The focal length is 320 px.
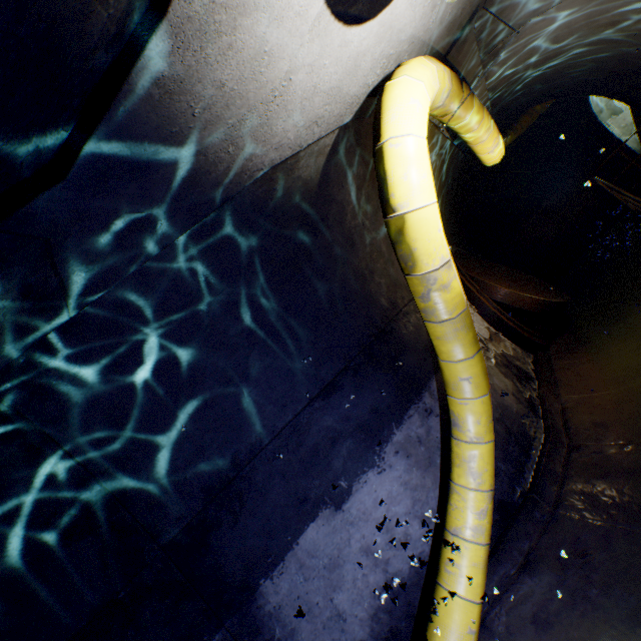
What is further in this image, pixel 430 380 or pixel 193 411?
pixel 430 380

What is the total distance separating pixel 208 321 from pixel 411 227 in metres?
2.01

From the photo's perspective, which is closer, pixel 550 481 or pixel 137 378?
pixel 137 378

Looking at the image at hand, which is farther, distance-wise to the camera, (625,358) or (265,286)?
(625,358)

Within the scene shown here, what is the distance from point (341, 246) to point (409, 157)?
150cm

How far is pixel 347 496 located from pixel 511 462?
6.77ft

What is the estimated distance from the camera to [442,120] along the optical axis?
3861 millimetres

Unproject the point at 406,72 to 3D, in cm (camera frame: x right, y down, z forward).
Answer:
(66, -192, 248)

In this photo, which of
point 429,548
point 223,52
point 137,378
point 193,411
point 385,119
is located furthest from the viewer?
point 429,548

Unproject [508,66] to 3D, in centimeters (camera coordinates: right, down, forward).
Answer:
(295, -398, 503)

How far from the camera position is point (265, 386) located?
3.56 metres

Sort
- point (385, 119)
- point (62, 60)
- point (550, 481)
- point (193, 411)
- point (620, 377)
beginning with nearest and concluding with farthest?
point (62, 60) → point (385, 119) → point (193, 411) → point (550, 481) → point (620, 377)

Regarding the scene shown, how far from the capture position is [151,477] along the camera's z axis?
3162 mm

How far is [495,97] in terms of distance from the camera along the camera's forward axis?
609cm

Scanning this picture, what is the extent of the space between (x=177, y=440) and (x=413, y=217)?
9.95 ft

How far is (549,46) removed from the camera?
489 cm

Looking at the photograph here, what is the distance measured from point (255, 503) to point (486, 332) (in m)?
4.75

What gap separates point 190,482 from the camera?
331 cm

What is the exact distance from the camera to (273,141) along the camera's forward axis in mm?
2311

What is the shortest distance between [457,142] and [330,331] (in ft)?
16.4

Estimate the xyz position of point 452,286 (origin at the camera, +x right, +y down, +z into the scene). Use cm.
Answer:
(111, -28, 269)

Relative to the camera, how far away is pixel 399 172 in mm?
2385

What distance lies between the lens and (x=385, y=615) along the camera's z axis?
332 centimetres
